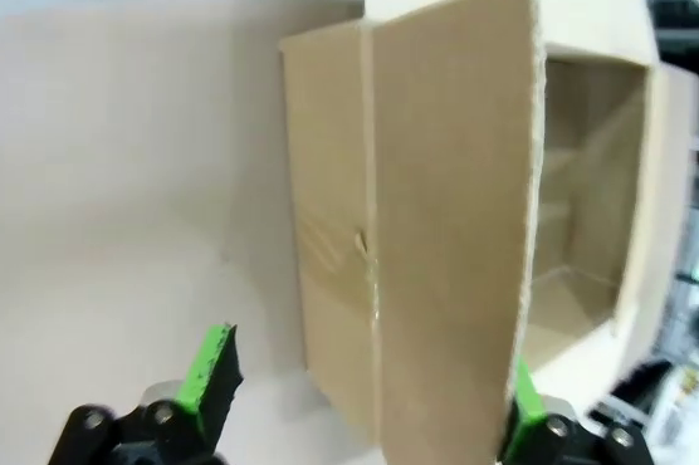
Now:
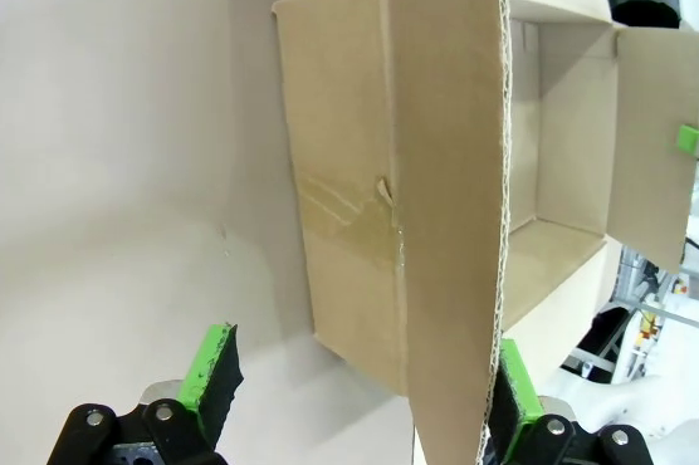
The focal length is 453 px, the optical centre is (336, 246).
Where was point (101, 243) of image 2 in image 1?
[106, 260]
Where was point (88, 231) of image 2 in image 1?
[95, 248]
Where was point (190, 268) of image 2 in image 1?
[192, 292]
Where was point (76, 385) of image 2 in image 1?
[72, 388]
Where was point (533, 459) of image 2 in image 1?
on the gripper
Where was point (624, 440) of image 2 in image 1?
on the gripper
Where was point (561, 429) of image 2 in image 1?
on the gripper
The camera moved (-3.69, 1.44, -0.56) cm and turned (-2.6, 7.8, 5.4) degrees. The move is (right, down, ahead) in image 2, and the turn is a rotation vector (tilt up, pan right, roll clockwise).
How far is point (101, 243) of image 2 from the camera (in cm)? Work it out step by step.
Match in image 1: (106, 260)
Lens distortion: too large to triangulate
Estimated depth ≈ 23.8 cm
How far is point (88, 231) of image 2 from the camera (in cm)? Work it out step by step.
Match in image 1: (95, 248)
Lens distortion: too large to triangulate
Estimated depth ≈ 23.2 cm
